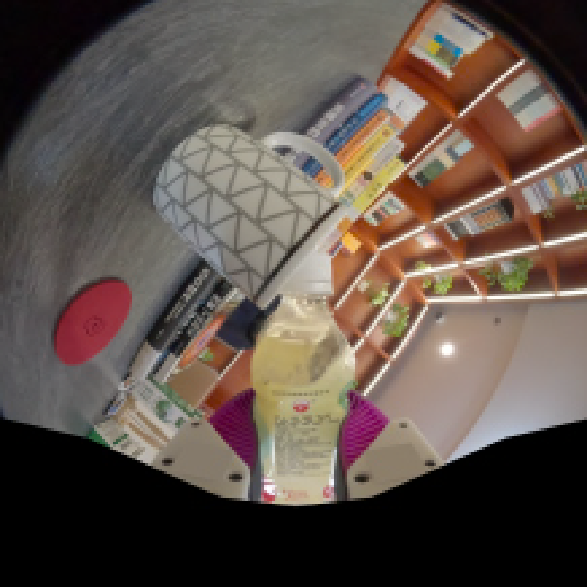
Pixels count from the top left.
The camera is separated from the white mug seen at 243,197 by 9.9 cm.
Between the point at 265,267 and the point at 424,170, the greater distance from the camera belongs to the point at 424,170.
The white mug seen at 243,197 and the point at 265,267 sit about 3.4 cm from each other.
Taking depth into account, the point at 114,184 and the point at 378,383 are 271.5 cm apart.
The 3D distance between the point at 383,203 and the point at 200,197 comes to 211.9 cm.
